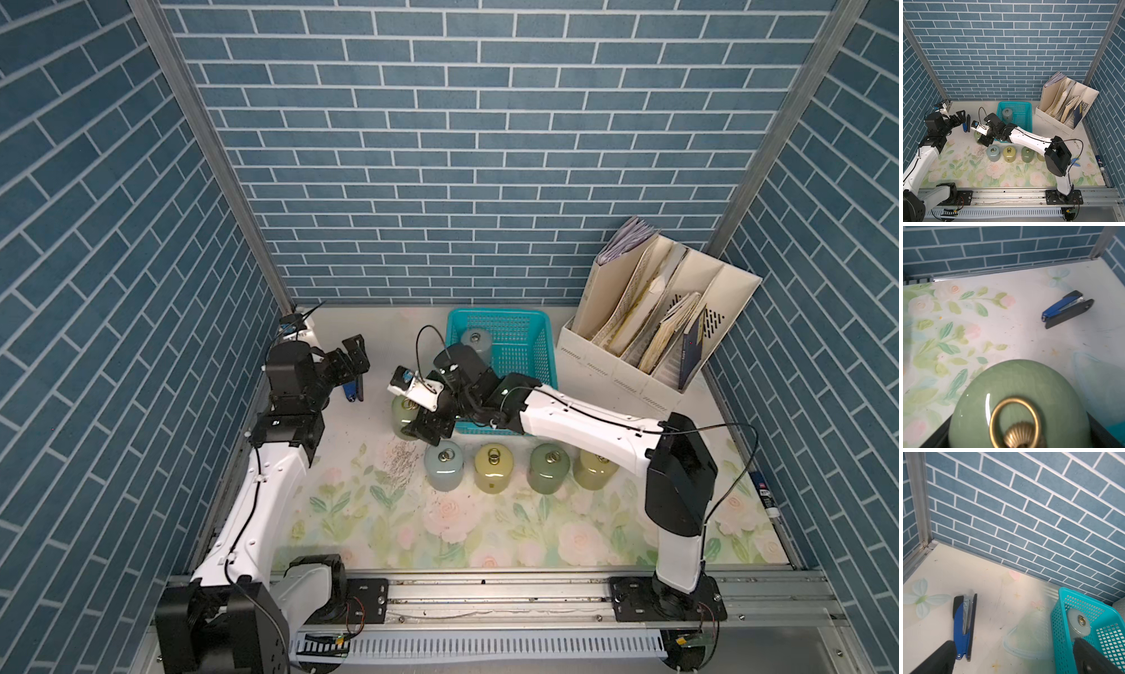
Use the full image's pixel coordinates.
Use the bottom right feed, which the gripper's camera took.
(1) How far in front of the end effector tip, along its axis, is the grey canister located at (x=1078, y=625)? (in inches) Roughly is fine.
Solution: 8
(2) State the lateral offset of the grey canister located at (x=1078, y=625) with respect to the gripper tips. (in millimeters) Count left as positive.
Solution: -185
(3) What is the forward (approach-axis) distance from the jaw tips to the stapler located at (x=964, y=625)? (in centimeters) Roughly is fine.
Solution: 16
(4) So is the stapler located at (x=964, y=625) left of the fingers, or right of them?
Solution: left
